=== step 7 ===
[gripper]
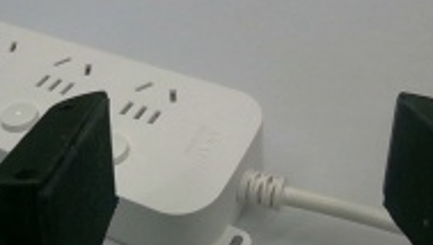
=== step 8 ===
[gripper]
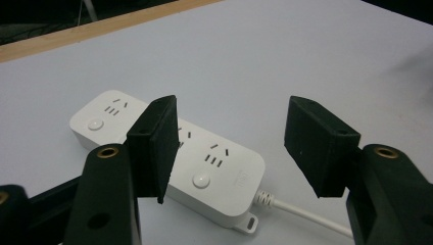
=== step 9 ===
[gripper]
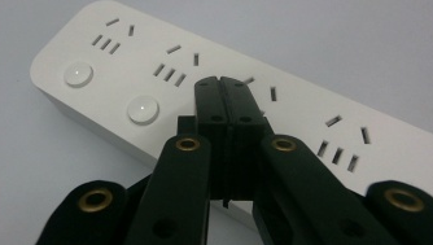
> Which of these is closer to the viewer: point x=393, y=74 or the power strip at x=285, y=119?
the power strip at x=285, y=119
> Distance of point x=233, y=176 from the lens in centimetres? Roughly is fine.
9 cm
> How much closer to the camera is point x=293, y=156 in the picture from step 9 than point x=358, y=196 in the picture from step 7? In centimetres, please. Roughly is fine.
13 cm
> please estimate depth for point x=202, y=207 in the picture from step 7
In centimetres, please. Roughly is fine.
16 cm
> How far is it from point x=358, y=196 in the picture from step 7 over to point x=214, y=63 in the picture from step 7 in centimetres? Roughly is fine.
11 cm
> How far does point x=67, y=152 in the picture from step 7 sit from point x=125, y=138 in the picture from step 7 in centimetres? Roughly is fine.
10 cm
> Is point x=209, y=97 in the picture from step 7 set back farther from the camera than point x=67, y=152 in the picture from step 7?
yes
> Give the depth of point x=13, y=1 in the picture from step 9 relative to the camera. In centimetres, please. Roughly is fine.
21 cm
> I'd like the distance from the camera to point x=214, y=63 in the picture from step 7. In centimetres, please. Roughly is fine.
27 cm
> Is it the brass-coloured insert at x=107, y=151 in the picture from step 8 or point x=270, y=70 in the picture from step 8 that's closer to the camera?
the brass-coloured insert at x=107, y=151 in the picture from step 8
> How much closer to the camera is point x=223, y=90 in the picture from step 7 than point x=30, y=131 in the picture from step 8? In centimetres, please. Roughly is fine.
5 cm
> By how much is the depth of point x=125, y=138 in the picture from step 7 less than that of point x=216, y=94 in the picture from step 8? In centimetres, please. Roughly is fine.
13 cm
